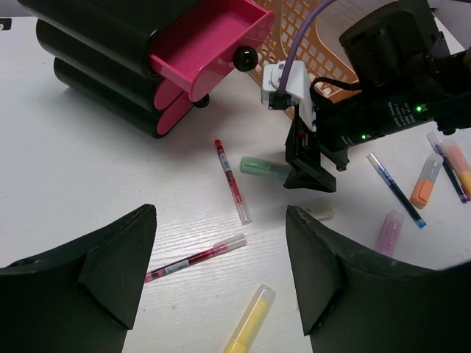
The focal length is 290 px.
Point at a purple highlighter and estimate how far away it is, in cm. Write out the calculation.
Pixel: (391, 228)
Opposite edges: (381, 229), (398, 235)
Span in the image = √((398 − 381)² + (235 − 229)²) = 18 px
Actual span ≈ 2.5 cm
Distance from the camera = focal length × actual span ÷ span in the image = 290 × 2.5 ÷ 18 = 40.3 cm
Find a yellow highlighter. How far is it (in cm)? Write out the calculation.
Pixel: (251, 323)
Opposite edges: (242, 317), (260, 327)
Span in the image = √((260 − 242)² + (327 − 317)²) = 21 px
Actual span ≈ 2.4 cm
Distance from the camera = focal length × actual span ÷ span in the image = 290 × 2.4 ÷ 21 = 33.1 cm
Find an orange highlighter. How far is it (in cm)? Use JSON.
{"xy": [422, 190], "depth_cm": 45.9}
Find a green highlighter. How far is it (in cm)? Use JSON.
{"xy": [252, 165], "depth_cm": 44.2}
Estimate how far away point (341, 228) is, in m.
0.426
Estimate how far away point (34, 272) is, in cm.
6.1
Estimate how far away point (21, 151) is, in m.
0.412
